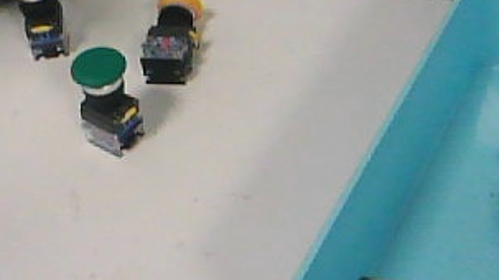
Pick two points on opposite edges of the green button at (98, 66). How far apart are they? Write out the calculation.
Actual span ≈ 3.8 cm
Edges: (71, 71), (126, 63)
Span in pixels = sqrt((126 - 71)^2 + (71 - 63)^2) = 56 px
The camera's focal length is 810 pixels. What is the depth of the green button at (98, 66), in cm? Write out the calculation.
Depth = focal length * actual span / span in pixels = 810 * 3.8 / 56 = 55.0 cm
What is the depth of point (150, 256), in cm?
52.7
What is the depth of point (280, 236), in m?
0.524
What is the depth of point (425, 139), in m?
0.512
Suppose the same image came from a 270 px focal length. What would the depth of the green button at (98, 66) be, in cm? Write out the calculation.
Depth = focal length * actual span / span in pixels = 270 * 3.8 / 56 = 18.3 cm
